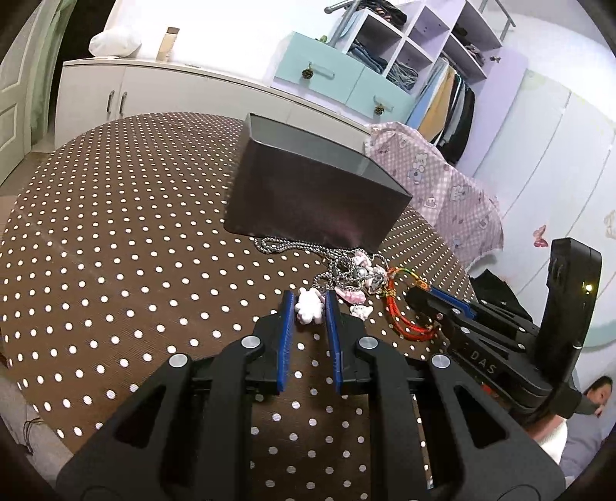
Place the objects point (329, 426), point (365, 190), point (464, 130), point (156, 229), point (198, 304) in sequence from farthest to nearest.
point (464, 130), point (365, 190), point (156, 229), point (198, 304), point (329, 426)

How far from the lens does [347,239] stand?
19.6 centimetres

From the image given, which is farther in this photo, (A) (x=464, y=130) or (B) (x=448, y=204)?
(A) (x=464, y=130)

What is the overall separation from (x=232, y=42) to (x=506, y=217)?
6.047 feet

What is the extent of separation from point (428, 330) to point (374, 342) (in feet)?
0.38

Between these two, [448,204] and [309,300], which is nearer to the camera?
[309,300]

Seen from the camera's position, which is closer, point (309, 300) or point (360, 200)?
point (309, 300)

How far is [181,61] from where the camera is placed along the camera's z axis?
0.90 m

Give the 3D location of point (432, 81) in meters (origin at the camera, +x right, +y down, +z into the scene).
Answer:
(0.673, -0.861, 0.969)

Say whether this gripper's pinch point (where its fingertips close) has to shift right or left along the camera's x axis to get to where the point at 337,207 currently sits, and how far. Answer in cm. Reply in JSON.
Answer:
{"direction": "right", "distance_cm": 2.0}

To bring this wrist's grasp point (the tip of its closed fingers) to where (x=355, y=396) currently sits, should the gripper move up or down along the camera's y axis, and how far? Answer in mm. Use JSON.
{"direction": "down", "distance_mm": 46}

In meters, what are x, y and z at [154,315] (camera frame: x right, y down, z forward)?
(-0.072, 0.036, 0.090)

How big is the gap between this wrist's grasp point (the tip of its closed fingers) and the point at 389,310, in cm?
7.0

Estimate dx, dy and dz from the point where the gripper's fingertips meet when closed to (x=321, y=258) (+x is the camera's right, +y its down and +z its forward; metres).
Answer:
(0.010, -0.020, 0.052)

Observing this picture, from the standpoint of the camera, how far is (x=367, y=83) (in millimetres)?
950

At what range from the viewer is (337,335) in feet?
0.28

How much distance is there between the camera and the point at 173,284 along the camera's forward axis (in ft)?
0.35

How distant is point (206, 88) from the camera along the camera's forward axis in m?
0.72

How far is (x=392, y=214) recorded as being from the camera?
0.19 m

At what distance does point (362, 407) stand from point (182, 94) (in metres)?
1.02

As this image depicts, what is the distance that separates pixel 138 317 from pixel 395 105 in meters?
1.31

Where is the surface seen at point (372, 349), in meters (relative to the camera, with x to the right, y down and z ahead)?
(0.021, 0.037, 0.071)

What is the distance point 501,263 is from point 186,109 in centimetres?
175.4

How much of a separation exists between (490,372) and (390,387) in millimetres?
87

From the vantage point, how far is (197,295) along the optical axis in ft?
0.36

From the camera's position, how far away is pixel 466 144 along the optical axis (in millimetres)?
1189

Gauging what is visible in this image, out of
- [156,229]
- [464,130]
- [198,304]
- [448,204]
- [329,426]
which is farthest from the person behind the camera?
[464,130]
